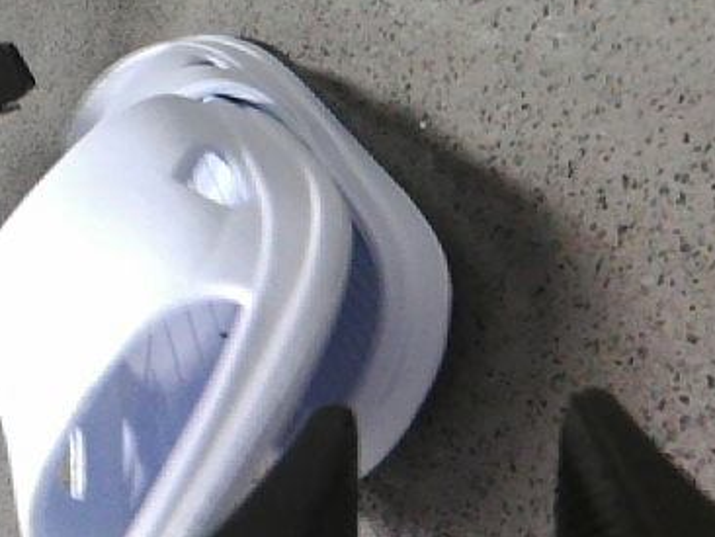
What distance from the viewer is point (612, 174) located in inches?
9.18

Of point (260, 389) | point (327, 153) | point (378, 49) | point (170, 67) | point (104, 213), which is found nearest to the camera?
point (260, 389)

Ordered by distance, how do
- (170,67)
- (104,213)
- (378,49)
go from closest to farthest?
1. (104,213)
2. (378,49)
3. (170,67)

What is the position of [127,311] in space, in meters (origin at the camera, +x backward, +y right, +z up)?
(-0.220, -0.050, -0.009)

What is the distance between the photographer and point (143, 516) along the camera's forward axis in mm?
201

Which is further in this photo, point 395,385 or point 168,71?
point 168,71

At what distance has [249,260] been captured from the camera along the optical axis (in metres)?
0.209

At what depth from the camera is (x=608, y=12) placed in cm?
24.5

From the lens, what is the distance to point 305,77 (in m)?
0.356

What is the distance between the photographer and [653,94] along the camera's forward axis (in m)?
0.228

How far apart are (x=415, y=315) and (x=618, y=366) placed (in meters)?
0.053

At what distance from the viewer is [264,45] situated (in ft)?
1.264

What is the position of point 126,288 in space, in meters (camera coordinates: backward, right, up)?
(-0.223, -0.051, -0.004)

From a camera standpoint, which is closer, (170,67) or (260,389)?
(260,389)

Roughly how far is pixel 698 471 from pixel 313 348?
8.5 cm

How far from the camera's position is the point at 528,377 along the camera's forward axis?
241 mm

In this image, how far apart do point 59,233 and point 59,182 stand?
1.6 cm

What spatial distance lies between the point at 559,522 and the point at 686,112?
135mm

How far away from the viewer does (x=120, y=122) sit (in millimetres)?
254

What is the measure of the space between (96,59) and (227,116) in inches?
12.06

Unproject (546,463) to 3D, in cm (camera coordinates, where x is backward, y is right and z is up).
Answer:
(-23.2, 4.6, -4.7)

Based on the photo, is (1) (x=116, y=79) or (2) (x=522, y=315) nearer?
(2) (x=522, y=315)
